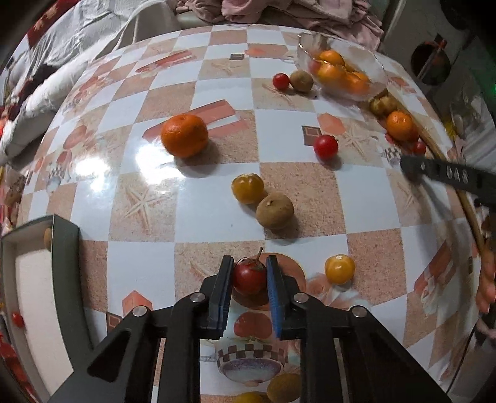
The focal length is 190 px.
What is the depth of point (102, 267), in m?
0.121
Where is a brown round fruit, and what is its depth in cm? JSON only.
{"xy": [274, 211], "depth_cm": 11.8}
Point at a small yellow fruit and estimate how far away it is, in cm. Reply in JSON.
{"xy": [339, 269], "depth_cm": 11.2}
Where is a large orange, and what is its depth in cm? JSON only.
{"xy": [184, 135], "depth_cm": 12.8}
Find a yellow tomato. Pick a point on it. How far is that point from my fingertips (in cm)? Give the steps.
Where the fingertips would meet: pixel (249, 261), depth ≈ 13.1 cm
Yellow tomato: pixel (248, 188), depth ≈ 12.7 cm
Ahead = object depth - fingertip depth = 12.7 - 13.1 = -0.4 cm
Right of the fingertips ≈ -0.1 cm
Down from the fingertips ≈ -5.0 cm
Straight-line distance = sqrt(ahead^2 + right^2 + down^2) = sqrt((-0.4)^2 + (-0.1)^2 + (-5.0)^2) = 5.0 cm
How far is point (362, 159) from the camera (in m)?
0.159
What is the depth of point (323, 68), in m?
0.162
